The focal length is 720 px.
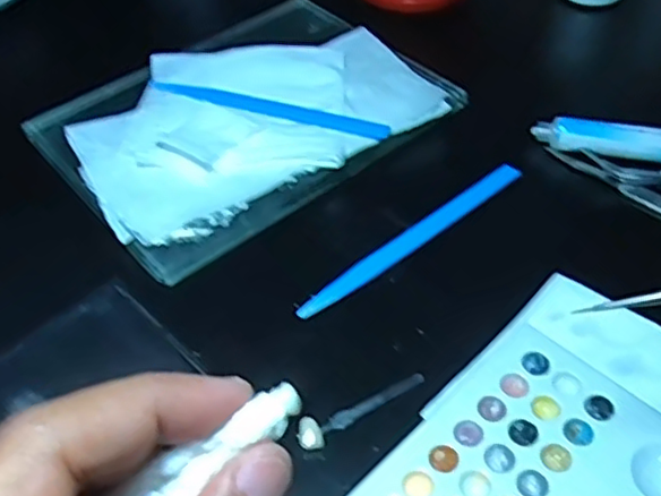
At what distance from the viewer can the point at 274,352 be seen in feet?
0.972

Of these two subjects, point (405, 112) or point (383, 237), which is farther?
point (405, 112)

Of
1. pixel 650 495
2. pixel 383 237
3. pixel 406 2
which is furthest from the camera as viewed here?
pixel 406 2

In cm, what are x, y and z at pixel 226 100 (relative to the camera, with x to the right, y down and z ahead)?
(-5.6, -8.1, 39.2)

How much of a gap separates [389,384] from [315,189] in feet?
0.387

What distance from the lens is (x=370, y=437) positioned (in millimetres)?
273

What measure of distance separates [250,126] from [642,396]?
223mm

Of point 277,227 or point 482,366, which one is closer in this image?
point 482,366

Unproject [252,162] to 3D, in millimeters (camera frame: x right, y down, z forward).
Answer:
(-39, -43, 360)

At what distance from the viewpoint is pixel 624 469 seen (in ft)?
0.818

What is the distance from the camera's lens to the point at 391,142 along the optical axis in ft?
1.230

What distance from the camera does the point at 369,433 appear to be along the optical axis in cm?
27.4

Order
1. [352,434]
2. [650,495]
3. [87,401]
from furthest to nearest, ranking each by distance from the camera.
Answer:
[352,434], [650,495], [87,401]

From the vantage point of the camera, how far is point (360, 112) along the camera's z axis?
1.267 feet

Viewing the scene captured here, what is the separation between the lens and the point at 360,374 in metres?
0.291

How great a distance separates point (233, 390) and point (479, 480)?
129 millimetres

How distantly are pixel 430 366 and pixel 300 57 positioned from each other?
0.200 meters

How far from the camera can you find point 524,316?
29.7cm

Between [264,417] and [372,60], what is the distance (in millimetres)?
295

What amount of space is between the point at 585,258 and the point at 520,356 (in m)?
0.068

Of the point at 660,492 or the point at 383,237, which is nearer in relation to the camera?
the point at 660,492

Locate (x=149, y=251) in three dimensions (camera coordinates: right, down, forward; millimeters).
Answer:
(-83, 2, 331)

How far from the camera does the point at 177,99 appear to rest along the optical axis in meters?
0.393
